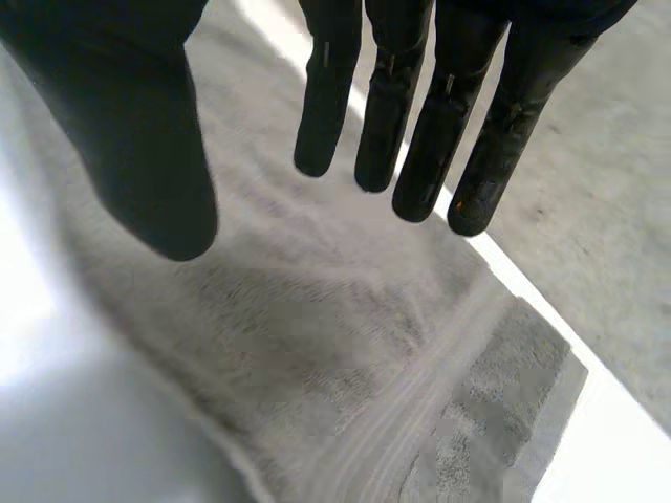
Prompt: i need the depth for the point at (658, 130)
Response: Looks like 51.4 centimetres.

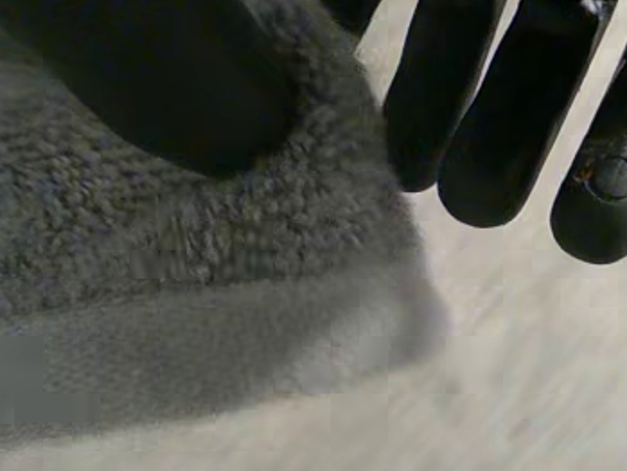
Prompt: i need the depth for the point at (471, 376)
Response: Looks like 54.4 centimetres.

